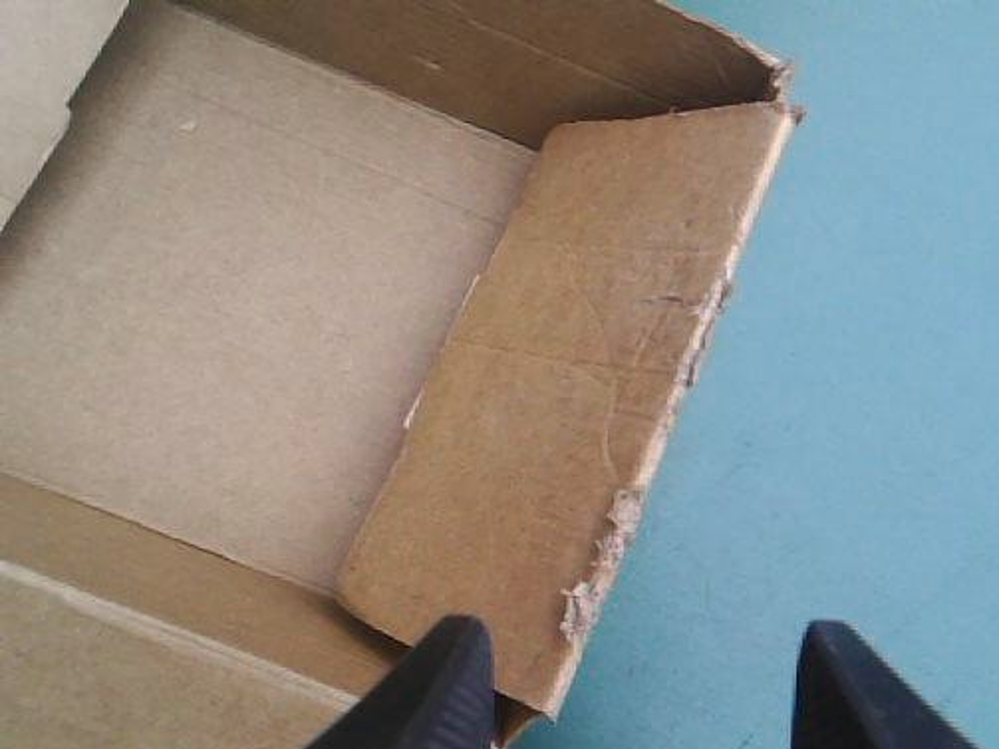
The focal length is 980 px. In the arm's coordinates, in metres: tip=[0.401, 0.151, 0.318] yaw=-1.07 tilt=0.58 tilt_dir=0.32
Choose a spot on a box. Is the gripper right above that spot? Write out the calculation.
Box: at (368, 273)
Where the gripper would land: (580, 661)
Gap right in the picture ≈ -0.070 m
Gap up in the picture ≈ 0.127 m
Picture right, in the arm's axes = (cos(yaw), sin(yaw)) = (cos(-1.07), sin(-1.07)) = (0.480, -0.877)
Picture up, in the arm's axes = (-sin(yaw), cos(yaw)) = (0.877, 0.480)
Move = gap right × picture right + gap up × picture up = -0.070 × (0.480, -0.877) + 0.127 × (0.877, 0.480) = (0.078, 0.122) m
New position = tip + move = (0.401, 0.151) + (0.078, 0.122) = (0.479, 0.273) m
Length of the move = √(0.078² + 0.122²) = 0.145 m
Lined up (within 0.02 m)? 0.145 ≥ 0.02, so no
